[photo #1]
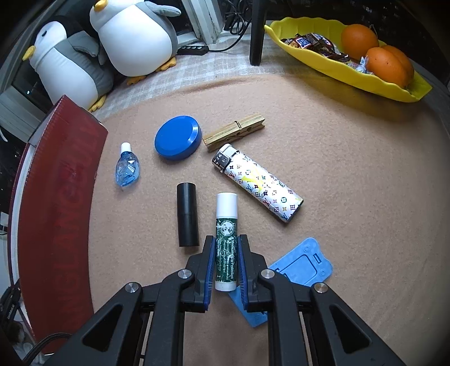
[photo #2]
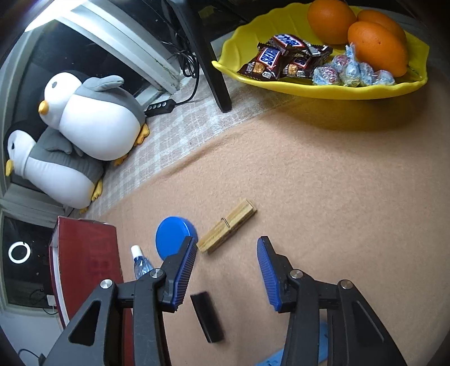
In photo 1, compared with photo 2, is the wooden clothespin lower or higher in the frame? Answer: Higher
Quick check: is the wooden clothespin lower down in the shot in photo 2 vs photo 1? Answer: Yes
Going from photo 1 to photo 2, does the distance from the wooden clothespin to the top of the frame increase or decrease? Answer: Increase
